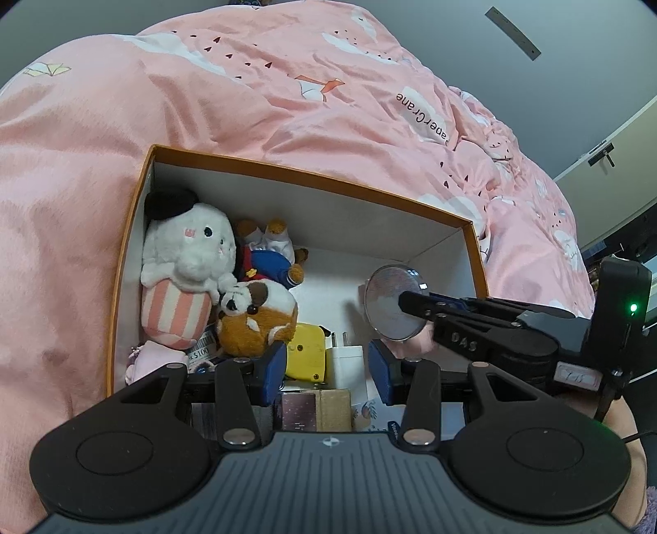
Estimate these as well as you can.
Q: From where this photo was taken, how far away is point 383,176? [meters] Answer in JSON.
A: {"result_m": 0.358}
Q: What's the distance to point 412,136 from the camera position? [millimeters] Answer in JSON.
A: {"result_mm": 512}
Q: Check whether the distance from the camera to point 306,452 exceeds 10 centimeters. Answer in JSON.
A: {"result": false}
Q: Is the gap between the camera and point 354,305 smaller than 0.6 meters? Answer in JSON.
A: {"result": true}
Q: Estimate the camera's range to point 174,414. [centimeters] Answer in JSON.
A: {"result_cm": 6.5}
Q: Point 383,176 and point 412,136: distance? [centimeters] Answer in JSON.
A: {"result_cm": 22.1}
